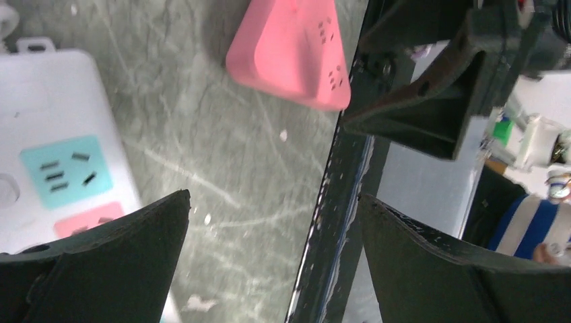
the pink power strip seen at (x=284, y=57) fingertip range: 5 in
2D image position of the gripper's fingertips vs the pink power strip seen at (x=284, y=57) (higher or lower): lower
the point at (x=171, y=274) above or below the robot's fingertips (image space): below
